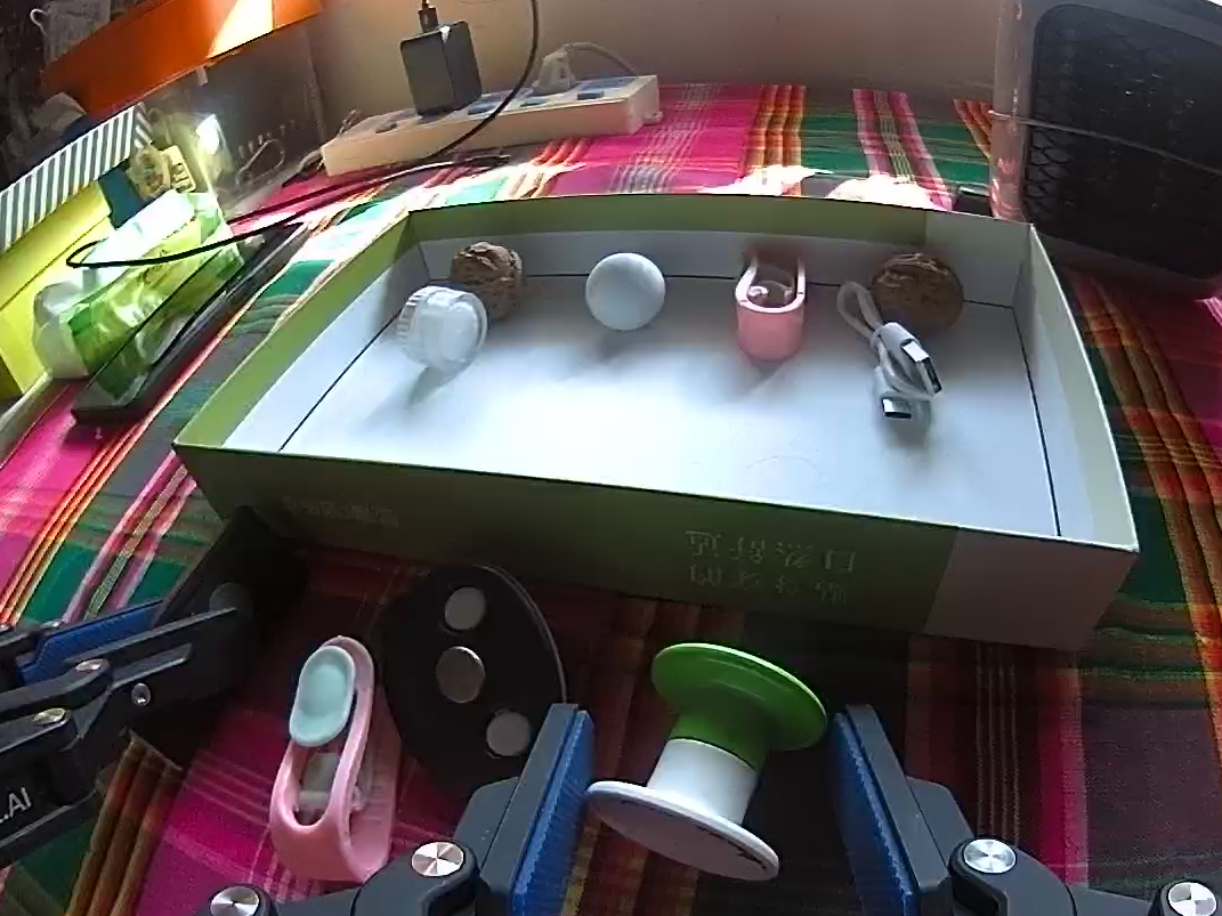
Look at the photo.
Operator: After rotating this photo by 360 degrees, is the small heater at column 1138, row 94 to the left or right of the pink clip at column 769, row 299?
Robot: right
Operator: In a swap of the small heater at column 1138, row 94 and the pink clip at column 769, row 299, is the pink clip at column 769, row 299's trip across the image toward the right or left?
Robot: right
